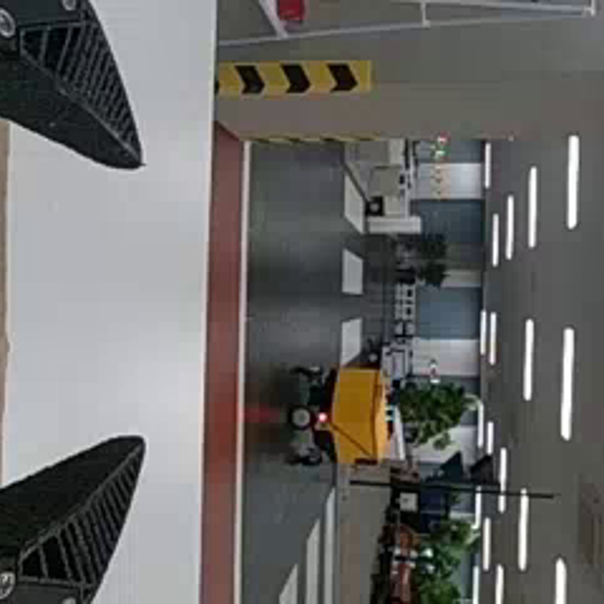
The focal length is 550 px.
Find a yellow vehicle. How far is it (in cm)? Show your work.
Pixel: (343, 421)
Opposite edges: (343, 368), (347, 461)
Span in the image = √((347 - 343)² + (461 - 368)²) = 93 px
Actual span ≈ 72.2 cm
Depth = focal length · actual span / span in the image = 550 · 72.2 / 93 = 427.0 cm
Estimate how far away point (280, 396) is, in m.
4.294
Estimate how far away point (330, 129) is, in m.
2.752
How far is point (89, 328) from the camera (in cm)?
39.4
